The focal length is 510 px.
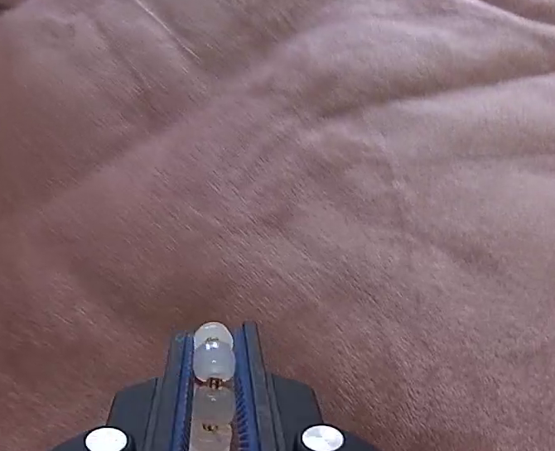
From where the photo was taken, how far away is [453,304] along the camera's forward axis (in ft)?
0.63

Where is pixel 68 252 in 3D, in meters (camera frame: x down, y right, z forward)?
(0.012, -0.089, 0.205)

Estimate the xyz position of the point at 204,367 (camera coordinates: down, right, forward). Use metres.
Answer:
(0.033, -0.016, 0.114)

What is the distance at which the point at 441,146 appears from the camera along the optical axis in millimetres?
237

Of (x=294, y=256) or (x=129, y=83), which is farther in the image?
(x=129, y=83)

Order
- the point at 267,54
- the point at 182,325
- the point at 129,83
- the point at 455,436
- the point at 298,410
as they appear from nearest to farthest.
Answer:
the point at 298,410, the point at 455,436, the point at 182,325, the point at 129,83, the point at 267,54

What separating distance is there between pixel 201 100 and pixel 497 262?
16.5 cm

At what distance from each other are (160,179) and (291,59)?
0.345ft

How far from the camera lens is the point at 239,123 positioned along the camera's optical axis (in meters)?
0.24

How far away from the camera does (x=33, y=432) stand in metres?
0.17

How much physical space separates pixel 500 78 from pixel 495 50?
0.02m

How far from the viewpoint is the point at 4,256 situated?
20.4cm

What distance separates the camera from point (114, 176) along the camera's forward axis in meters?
0.23

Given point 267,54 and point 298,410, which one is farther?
point 267,54

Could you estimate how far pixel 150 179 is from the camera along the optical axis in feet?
0.74

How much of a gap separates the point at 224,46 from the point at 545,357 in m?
0.23

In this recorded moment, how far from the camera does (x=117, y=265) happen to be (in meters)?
0.20

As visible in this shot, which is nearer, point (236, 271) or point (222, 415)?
point (222, 415)

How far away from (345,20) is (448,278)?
0.576 feet

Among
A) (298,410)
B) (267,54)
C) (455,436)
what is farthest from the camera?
(267,54)

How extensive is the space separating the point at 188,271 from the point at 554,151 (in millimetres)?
191

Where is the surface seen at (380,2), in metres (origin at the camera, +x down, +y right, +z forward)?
(-0.144, 0.070, 0.304)

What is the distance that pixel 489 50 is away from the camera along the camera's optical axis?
0.28 metres
